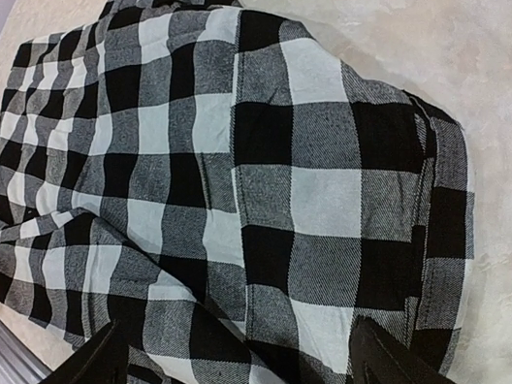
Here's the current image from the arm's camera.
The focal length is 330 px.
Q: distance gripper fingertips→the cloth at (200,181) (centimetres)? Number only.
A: 14.9
